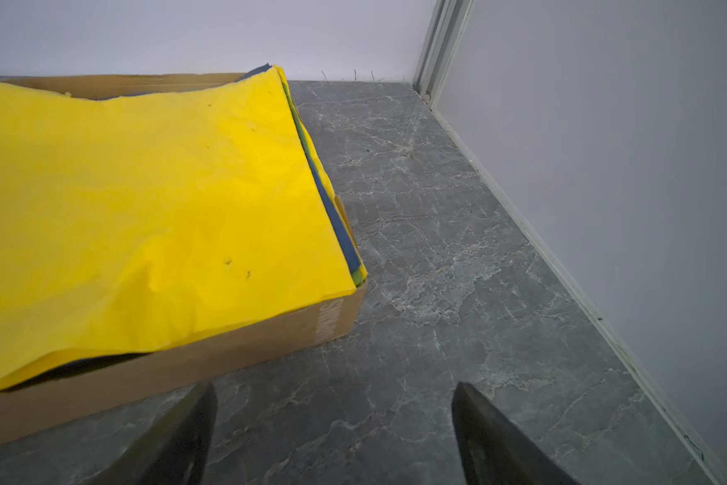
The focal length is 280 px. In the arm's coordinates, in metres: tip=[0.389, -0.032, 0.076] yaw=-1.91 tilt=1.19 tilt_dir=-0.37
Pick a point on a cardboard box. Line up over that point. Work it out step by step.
Cardboard box: pixel (232, 345)
Where the gripper would land: (322, 435)
Gap right in the picture ≈ -0.043 m
Gap up in the picture ≈ 0.025 m
Picture right, in the arm's axes = (cos(yaw), sin(yaw)) = (cos(-1.91), sin(-1.91)) = (-0.333, -0.943)
Picture up, in the arm's axes = (-sin(yaw), cos(yaw)) = (0.943, -0.333)
Move = gap right * picture right + gap up * picture up = -0.043 * (-0.333, -0.943) + 0.025 * (0.943, -0.333) = (0.038, 0.032) m
Target = tip + move = (0.389, -0.032) + (0.038, 0.032) = (0.427, 0.000) m
Distance to move = sqrt(0.038^2 + 0.032^2) = 0.050 m
Lined up before the move (within 0.02 m)? 0.050 >= 0.02, so no
